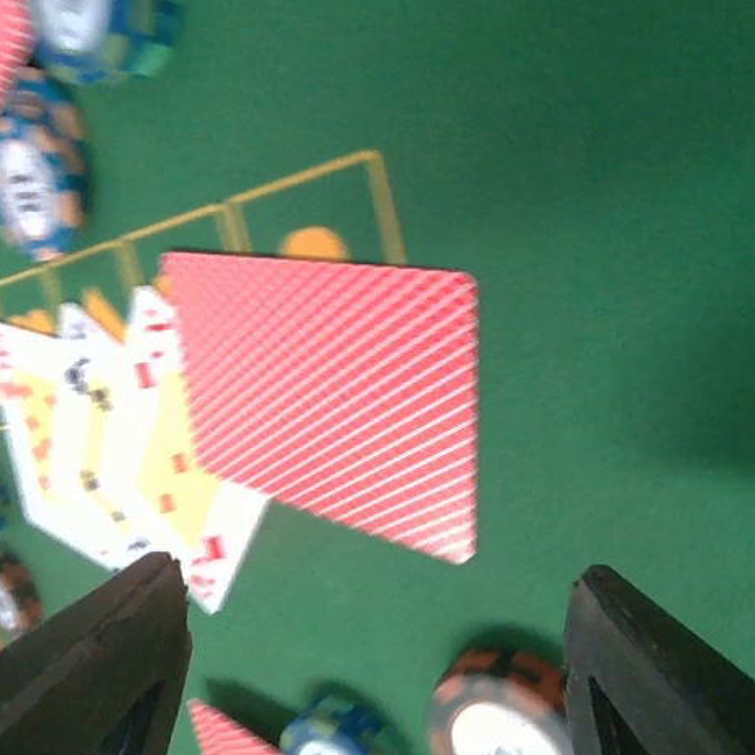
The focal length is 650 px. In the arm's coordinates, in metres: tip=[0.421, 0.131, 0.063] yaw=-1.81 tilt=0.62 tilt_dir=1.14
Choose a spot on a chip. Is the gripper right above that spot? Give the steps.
Chip: pixel (496, 706)
Going straight down, the gripper lands at: (504, 483)
Error right in the image: about 0.006 m
Error up in the image: about -0.046 m
Image right, in the arm's axes = (cos(yaw), sin(yaw)) = (cos(-1.81), sin(-1.81)) = (-0.237, -0.972)
Image up, in the arm's axes = (-sin(yaw), cos(yaw)) = (0.972, -0.237)
Move = error right * image right + error up * image up = 0.006 * (-0.237, -0.972) + (-0.046) * (0.972, -0.237) = (-0.046, 0.005) m
Goal = tip + move = (0.421, 0.131) + (-0.046, 0.005) = (0.375, 0.136) m
Distance to move = sqrt((-0.046)^2 + 0.005^2) = 0.046 m
Lined up (within 0.02 m)? 0.046 >= 0.02, so no
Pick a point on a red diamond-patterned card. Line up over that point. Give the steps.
Red diamond-patterned card: pixel (332, 370)
Going straight down, the gripper lands at: (504, 483)
Error right in the image: about -0.042 m
Error up in the image: about 0.016 m
Image right, in the arm's axes = (cos(yaw), sin(yaw)) = (cos(-1.81), sin(-1.81)) = (-0.237, -0.972)
Image up, in the arm's axes = (-sin(yaw), cos(yaw)) = (0.972, -0.237)
Move = error right * image right + error up * image up = -0.042 * (-0.237, -0.972) + 0.016 * (0.972, -0.237) = (0.026, 0.037) m
Goal = tip + move = (0.421, 0.131) + (0.026, 0.037) = (0.447, 0.168) m
Distance to move = sqrt(0.026^2 + 0.037^2) = 0.045 m
Lined up before the move (within 0.02 m)? 0.045 >= 0.02, so no
